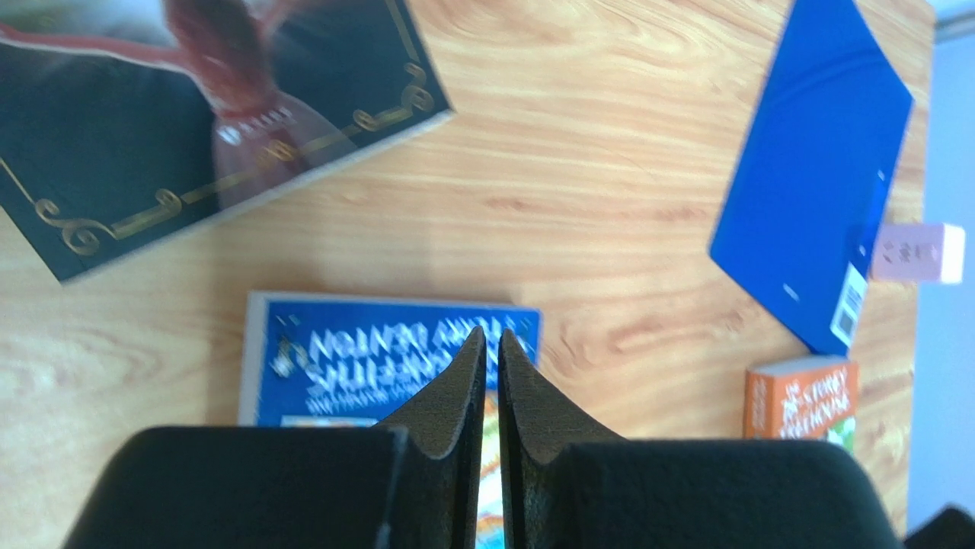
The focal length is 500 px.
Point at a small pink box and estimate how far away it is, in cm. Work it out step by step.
Position in the image: (915, 252)
Edges: (917, 282), (919, 223)
Span in the image = √((919 - 917)² + (282 - 223)²) = 59 px
Physical span ≈ 6.0 cm
Depth = focal length · physical span / span in the image = 500 · 6.0 / 59 = 50.8 cm
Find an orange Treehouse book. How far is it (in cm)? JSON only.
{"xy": [800, 401], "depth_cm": 39.6}
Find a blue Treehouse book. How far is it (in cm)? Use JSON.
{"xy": [366, 355], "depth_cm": 19.2}
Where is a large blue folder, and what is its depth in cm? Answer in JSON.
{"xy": [819, 172], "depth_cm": 43.8}
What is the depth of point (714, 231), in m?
0.360
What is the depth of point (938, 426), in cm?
62.3
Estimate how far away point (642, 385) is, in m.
0.327
